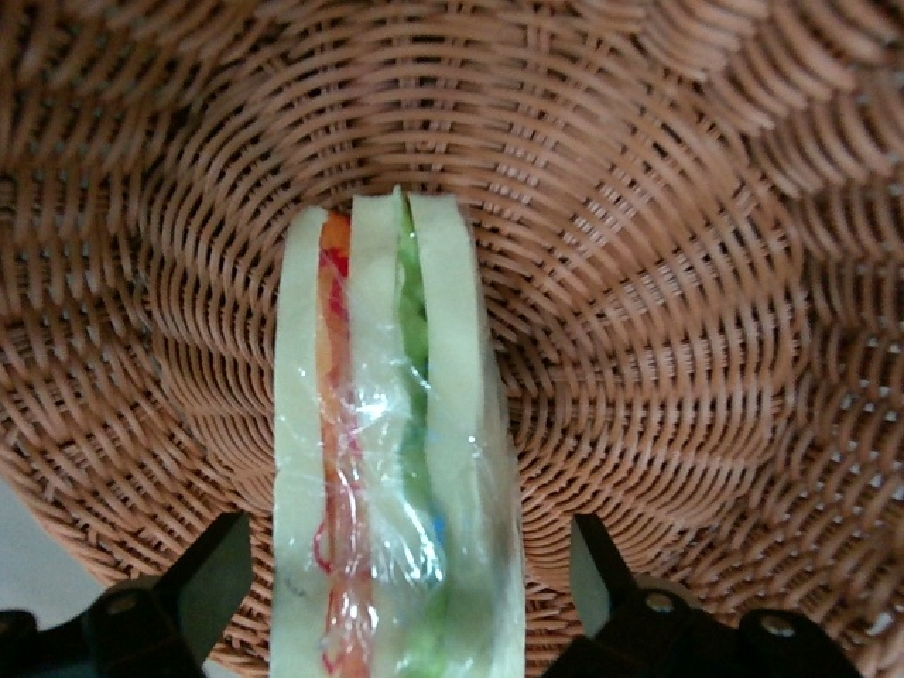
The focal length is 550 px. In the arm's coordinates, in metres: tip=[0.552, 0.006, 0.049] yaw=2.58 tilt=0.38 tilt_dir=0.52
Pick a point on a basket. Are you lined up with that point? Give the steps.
Basket: pixel (673, 170)
Where the gripper would land: (438, 449)
Offset right in the picture ≈ 0.062 m
Offset up in the picture ≈ 0.098 m
Picture right, in the arm's axes = (cos(yaw), sin(yaw)) = (cos(2.58), sin(2.58)) = (-0.846, 0.533)
Picture up, in the arm's axes = (-sin(yaw), cos(yaw)) = (-0.533, -0.846)
Move = offset right · picture right + offset up · picture up = 0.062 · (-0.846, 0.533) + 0.098 · (-0.533, -0.846) = (-0.105, -0.050) m
Goal = tip + move = (0.552, 0.006) + (-0.105, -0.050) = (0.447, -0.044) m
Distance to move = √((-0.105)² + (-0.050)²) = 0.116 m
Lined up (within 0.02 m)? 0.116 ≥ 0.02, so no
